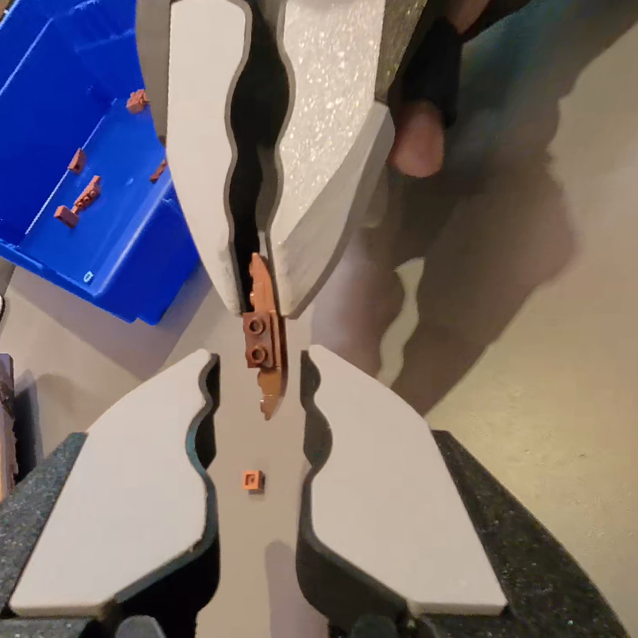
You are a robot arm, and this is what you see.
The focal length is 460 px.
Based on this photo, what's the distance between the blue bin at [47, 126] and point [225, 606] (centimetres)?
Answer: ~45 centimetres
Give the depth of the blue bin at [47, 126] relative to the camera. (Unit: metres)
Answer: ~0.43 metres
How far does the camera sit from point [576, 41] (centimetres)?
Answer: ~23 centimetres
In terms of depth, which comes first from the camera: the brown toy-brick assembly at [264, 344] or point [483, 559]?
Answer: point [483, 559]
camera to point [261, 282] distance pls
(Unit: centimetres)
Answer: ~13 centimetres
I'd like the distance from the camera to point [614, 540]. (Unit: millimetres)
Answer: ~129 millimetres
